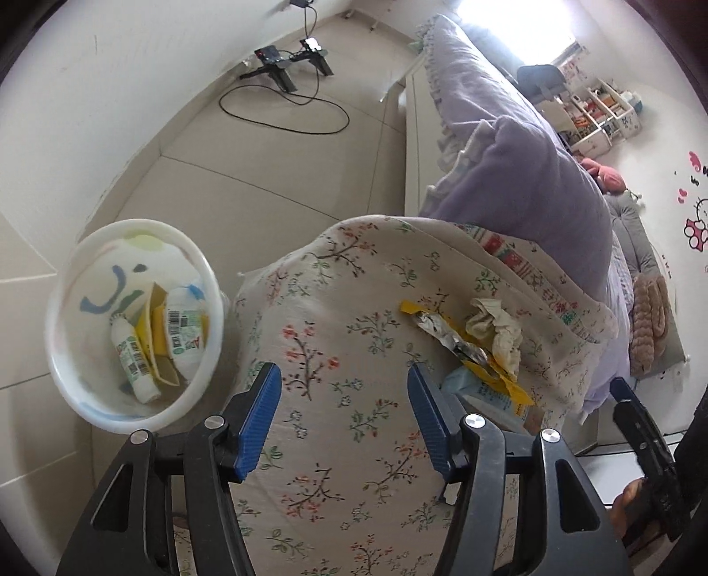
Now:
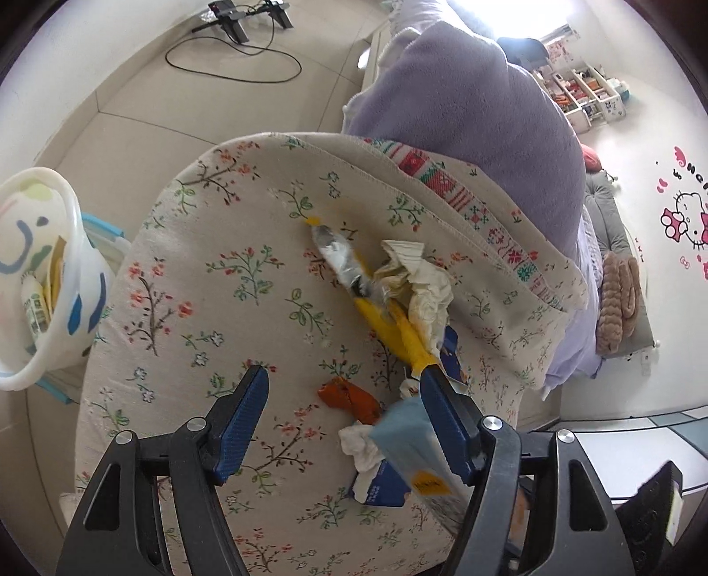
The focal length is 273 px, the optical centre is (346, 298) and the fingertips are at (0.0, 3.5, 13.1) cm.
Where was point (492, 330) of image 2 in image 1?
[543, 364]
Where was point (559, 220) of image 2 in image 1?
[593, 275]
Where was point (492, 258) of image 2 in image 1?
[545, 311]
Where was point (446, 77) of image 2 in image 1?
[517, 176]
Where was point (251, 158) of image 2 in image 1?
[370, 237]
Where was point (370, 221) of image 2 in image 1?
[460, 289]
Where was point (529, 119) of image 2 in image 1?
[574, 203]
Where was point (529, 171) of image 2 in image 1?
[572, 243]
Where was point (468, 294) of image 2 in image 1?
[526, 339]
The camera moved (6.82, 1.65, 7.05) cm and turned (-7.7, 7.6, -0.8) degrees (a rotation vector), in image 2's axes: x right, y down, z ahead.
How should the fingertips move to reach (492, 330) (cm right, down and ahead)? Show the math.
Match in image 1: (543, 364)
Lens distortion: too large to triangulate
Depth by eye ≈ 27.8 cm
Right of the camera ≈ 16.6 cm
Down from the camera ≈ 3.6 cm
From the fingertips = (right, down, depth) - fingertips = (16.6, 3.6, 27.8) - (0.0, 3.5, 13.1) = (16.6, 0.1, 14.7) cm
Between the fingers? no
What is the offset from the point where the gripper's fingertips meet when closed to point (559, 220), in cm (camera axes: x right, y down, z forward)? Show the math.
Match in image 1: (593, 275)
Lens distortion: too large to triangulate
Depth by eye ≈ 19.1 cm
Right of the camera ≈ 20.1 cm
Down from the camera ≈ -7.3 cm
From the fingertips = (right, down, depth) - fingertips = (20.1, -7.3, 19.1) - (0.0, 3.5, 13.1) = (20.1, -10.8, 6.0) cm
Between the fingers? no
